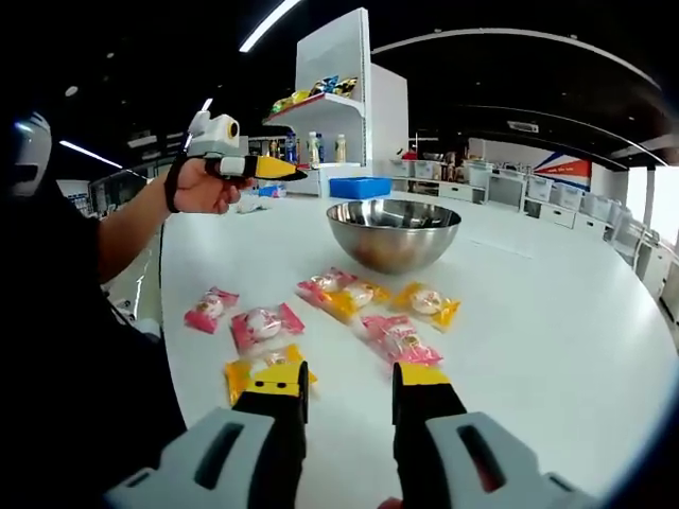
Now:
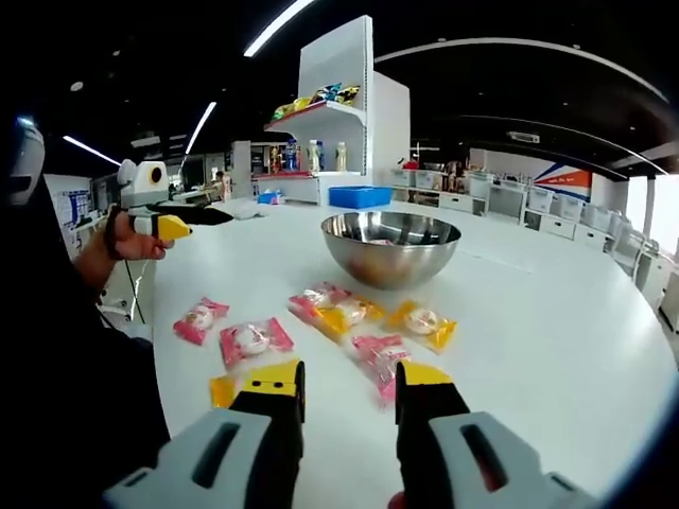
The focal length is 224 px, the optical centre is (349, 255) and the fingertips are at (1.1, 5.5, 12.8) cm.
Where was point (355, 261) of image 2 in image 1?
[361, 246]
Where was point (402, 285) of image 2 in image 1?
[406, 269]
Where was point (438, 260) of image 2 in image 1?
[440, 243]
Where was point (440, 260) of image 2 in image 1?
[442, 243]
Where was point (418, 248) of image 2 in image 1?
[421, 231]
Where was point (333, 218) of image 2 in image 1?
[337, 207]
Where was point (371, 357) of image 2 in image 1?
[380, 335]
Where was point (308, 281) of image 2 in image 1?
[315, 268]
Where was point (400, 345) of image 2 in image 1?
[407, 323]
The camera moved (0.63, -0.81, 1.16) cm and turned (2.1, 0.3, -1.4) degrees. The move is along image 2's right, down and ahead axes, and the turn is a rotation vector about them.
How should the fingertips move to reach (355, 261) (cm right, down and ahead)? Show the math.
Match in image 1: (361, 246)
Lens distortion: small
With the camera's turn undone = (361, 246) rotated by (-2.1, -0.3, 1.4) degrees = (360, 254)
Disparity in y = 254 - 261 = -7 px, too small to triangulate
Depth ~ 26.0 cm
Right of the camera = (x - centre x) * depth / focal length = (355 - 349) * 26.0 / 224 = 0.7 cm
Down from the camera = (y - centre y) * depth / focal length = (261 - 255) * 26.0 / 224 = 0.7 cm
Offset = (right, down, depth) - fingertips = (0.7, 0.7, 26.0) - (1.1, 5.5, 12.8) = (-0.4, -4.8, 13.2) cm
Between the fingers? no
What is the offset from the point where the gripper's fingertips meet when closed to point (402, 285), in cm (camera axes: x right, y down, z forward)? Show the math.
Match in image 1: (406, 269)
Lens distortion: small
With the camera's turn undone = (406, 269) rotated by (-2.1, -0.3, 1.4) degrees = (404, 279)
Disparity in y = 279 - 285 = -6 px, too small to triangulate
Depth ~ 27.4 cm
Right of the camera ~ 6.7 cm
Down from the camera ~ 3.8 cm
Offset = (right, down, depth) - fingertips = (6.7, 3.8, 27.4) - (1.1, 5.5, 12.8) = (5.6, -1.7, 14.6) cm
Between the fingers? no
